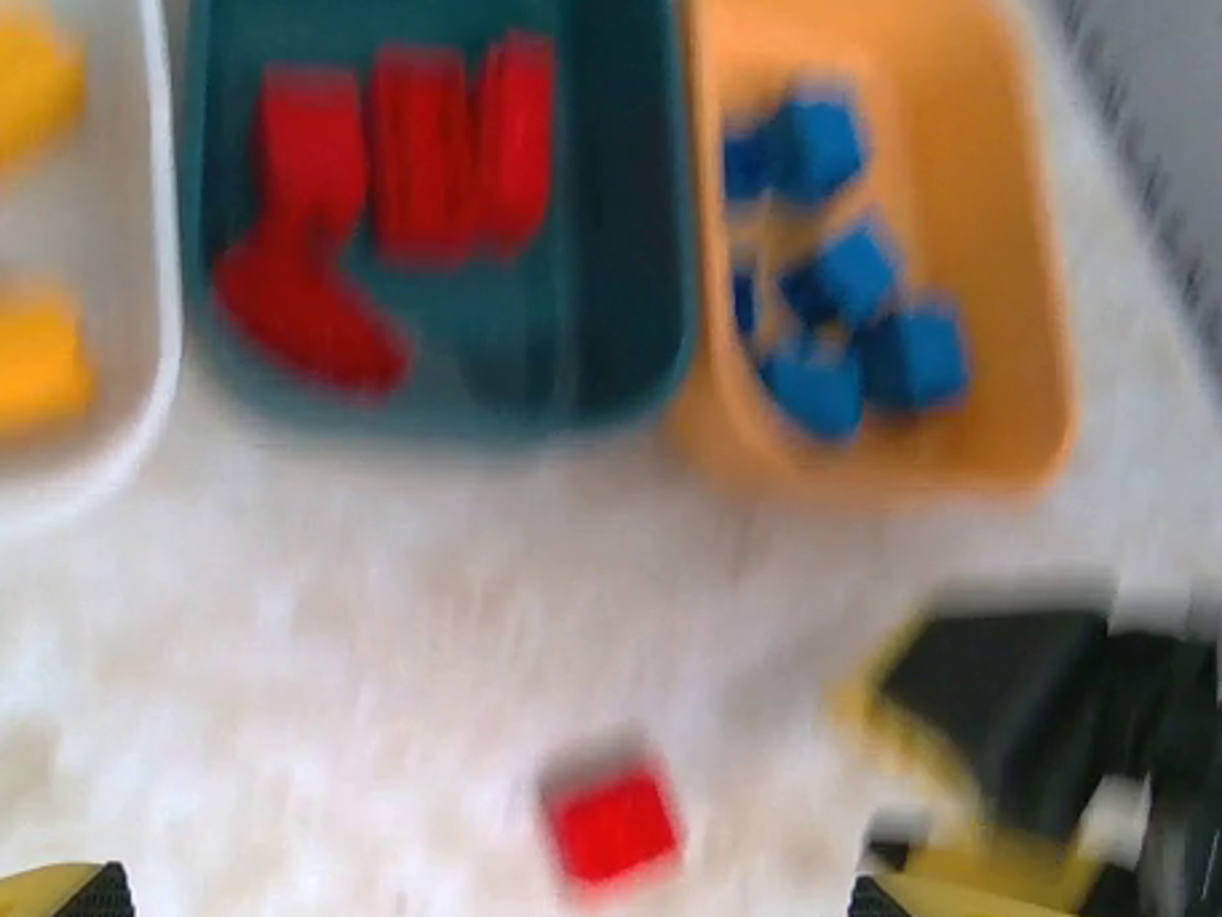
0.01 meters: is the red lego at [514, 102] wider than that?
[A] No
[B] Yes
[B]
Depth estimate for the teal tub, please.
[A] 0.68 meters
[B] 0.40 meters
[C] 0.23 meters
[B]
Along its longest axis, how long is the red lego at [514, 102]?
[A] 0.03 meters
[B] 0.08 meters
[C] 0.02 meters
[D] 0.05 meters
[B]
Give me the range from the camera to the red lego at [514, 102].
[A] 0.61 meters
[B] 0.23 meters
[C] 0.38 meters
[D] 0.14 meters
[C]
